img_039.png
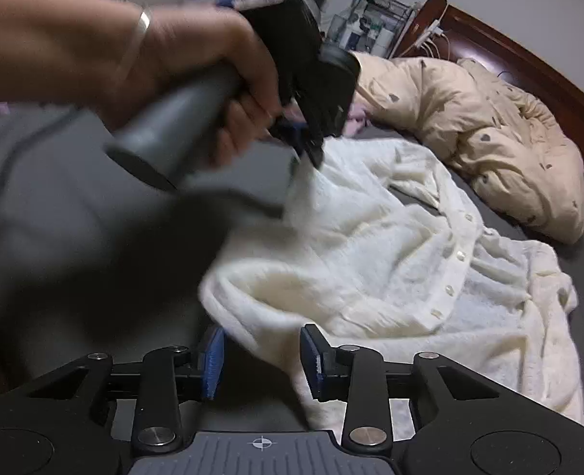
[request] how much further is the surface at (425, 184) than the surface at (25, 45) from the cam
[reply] It's 0.434 m deeper.
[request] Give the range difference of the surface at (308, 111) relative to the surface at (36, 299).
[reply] About 0.090 m.
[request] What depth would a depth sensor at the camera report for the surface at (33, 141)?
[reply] About 0.274 m.
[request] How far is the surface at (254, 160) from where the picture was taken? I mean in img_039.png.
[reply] Roughly 0.412 m from the viewpoint.
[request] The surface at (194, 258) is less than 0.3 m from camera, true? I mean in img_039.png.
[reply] yep
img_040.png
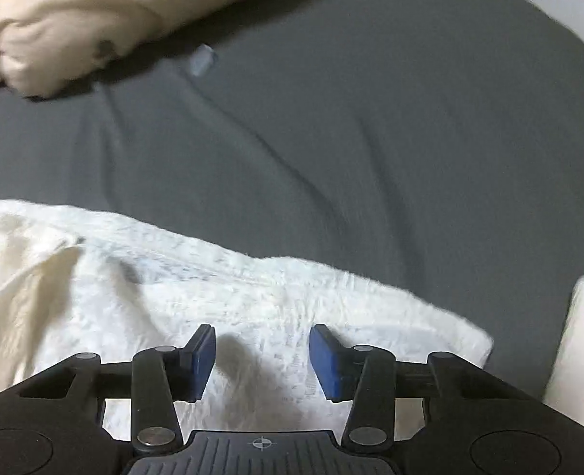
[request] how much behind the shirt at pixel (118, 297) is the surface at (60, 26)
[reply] Close to 0.061 m.
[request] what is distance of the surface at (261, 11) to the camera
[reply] About 0.362 m from the camera.
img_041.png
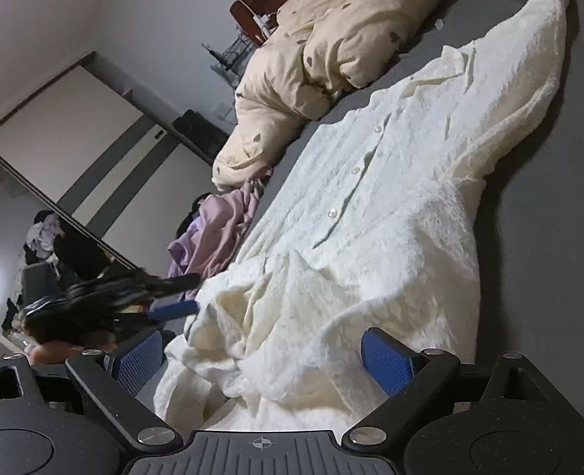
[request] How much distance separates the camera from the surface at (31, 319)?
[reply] The depth is 0.283 m.
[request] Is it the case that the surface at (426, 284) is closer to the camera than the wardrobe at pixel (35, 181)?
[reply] yep
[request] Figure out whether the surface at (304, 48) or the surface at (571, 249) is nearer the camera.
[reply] The surface at (571, 249) is closer to the camera.
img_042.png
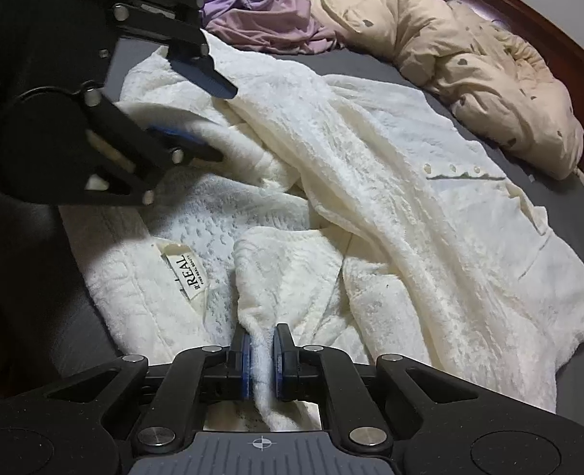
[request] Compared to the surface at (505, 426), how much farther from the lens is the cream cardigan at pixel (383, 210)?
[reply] Looks like 0.162 m.
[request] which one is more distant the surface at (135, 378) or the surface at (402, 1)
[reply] The surface at (402, 1) is more distant.
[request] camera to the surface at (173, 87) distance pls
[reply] Approximately 0.278 m.
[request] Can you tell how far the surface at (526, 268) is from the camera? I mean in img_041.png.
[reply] Maybe 0.168 m.
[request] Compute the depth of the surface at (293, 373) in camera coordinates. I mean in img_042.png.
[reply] It's about 0.099 m away.
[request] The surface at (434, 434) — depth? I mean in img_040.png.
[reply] Roughly 0.056 m.
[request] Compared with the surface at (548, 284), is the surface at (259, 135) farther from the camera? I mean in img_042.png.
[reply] nope
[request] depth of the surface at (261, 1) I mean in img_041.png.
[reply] Maybe 1.748 m.
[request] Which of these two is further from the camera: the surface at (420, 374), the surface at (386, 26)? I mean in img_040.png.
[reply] The farther one is the surface at (386, 26).
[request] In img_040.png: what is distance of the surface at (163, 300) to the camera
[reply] Close to 0.171 m.
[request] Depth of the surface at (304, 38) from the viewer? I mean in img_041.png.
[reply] That's 0.761 m.
